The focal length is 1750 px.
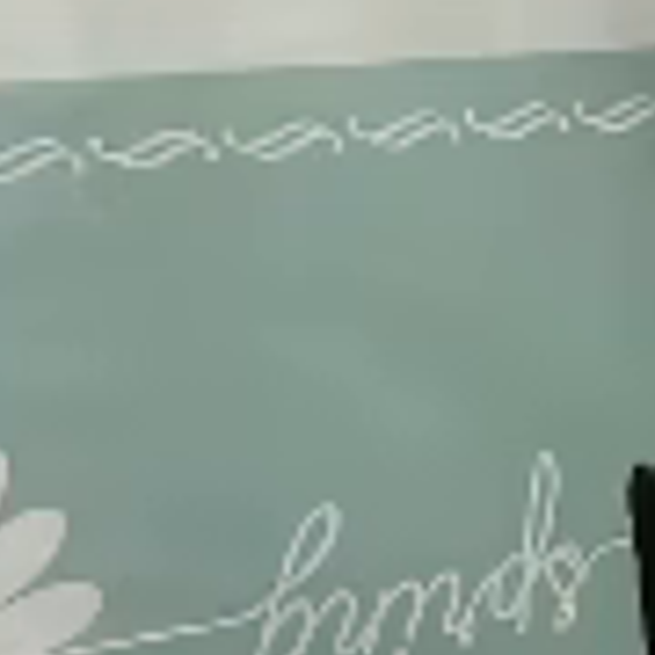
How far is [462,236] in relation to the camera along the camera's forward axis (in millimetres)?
452

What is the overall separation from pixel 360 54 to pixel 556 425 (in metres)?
0.108

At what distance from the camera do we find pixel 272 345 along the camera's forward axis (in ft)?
1.394

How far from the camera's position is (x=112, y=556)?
0.399 m

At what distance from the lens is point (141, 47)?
42.4 centimetres

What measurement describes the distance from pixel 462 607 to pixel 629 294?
9.8 cm

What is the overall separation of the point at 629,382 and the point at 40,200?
164 mm

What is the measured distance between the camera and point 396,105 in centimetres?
45.1

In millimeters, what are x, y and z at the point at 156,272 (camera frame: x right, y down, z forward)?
(-41, -13, 415)

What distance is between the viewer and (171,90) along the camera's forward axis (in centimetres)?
42.5

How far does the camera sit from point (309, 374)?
0.428 metres

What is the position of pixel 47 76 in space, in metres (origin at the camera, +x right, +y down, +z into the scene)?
(-0.066, -0.060, 0.413)

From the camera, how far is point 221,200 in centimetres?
42.6

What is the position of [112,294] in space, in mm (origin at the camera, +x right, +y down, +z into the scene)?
(-50, -8, 410)

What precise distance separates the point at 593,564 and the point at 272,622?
0.295 ft

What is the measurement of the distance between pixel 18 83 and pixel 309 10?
80 mm

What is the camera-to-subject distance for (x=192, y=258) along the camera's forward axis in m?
0.420

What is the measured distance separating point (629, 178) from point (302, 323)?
108mm
